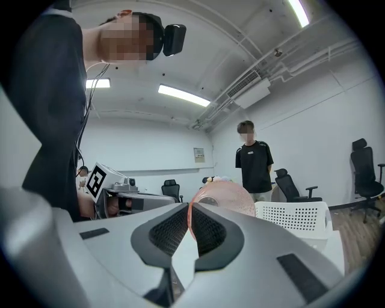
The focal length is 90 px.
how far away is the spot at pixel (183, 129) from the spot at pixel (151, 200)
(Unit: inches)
Approximately 131.1 in.
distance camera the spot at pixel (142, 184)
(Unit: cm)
The depth is 231.0 cm.
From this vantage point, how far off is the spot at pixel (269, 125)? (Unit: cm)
The depth is 184.2 cm.
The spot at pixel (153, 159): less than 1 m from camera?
no
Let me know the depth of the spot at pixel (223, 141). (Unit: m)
It's about 3.181 m away.
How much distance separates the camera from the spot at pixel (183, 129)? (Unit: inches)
Roughly 128.2 in.
